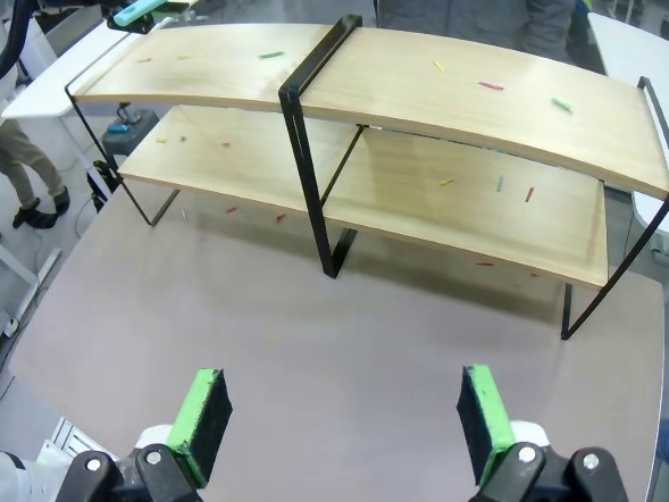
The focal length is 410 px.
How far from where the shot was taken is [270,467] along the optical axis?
519mm

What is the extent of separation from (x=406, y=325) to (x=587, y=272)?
28.3 centimetres

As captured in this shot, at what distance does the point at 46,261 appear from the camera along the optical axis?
1.876m

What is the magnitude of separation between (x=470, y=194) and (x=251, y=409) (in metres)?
0.443

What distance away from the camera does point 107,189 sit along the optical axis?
1.764 metres

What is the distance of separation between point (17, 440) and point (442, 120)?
7.019 feet

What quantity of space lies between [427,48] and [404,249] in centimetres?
34.6

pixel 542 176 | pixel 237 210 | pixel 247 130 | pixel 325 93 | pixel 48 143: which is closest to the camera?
pixel 325 93

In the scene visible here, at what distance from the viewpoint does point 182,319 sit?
67.0 cm

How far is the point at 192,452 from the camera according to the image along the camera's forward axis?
0.335 ft

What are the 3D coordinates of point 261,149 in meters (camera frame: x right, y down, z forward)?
(-0.119, -0.166, 0.650)

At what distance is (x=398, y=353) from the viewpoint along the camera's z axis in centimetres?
59.3

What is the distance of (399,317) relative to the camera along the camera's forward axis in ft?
2.055

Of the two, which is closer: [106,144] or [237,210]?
[237,210]

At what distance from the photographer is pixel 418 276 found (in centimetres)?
66.1

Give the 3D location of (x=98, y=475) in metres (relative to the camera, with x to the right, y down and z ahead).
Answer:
(-0.060, 0.056, 0.080)

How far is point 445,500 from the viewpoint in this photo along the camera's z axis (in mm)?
465

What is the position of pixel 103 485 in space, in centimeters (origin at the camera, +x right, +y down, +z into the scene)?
(-5.8, 5.9, 8.0)

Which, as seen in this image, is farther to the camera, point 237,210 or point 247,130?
point 237,210

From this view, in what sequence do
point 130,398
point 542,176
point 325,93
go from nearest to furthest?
point 325,93 < point 542,176 < point 130,398

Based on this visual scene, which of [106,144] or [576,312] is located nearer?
[576,312]

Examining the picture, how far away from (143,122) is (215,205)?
1.358m

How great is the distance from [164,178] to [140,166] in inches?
3.08
